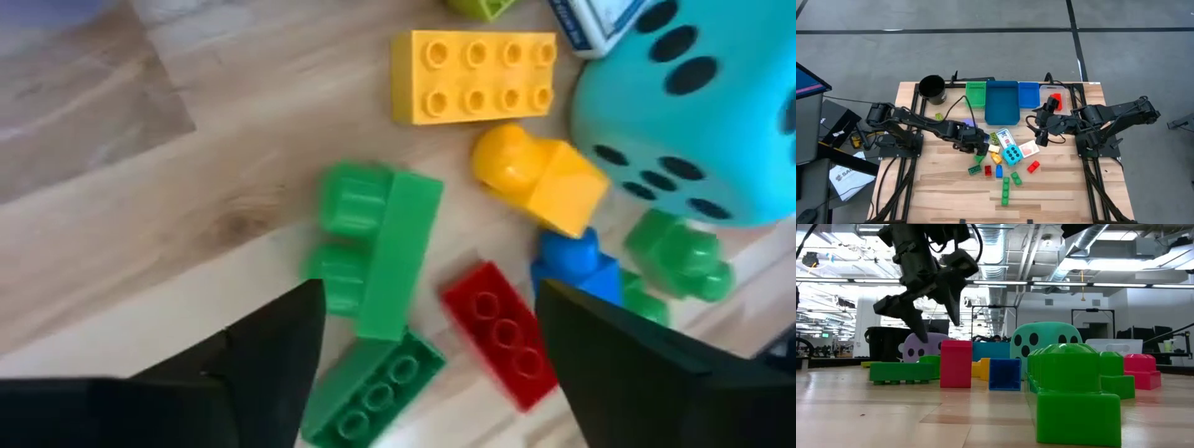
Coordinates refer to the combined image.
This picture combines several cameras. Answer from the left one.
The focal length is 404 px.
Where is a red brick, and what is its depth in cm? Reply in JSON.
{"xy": [504, 336], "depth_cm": 19.1}
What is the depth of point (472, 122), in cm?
17.8
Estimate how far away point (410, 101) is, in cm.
14.6
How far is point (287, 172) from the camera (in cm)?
15.1
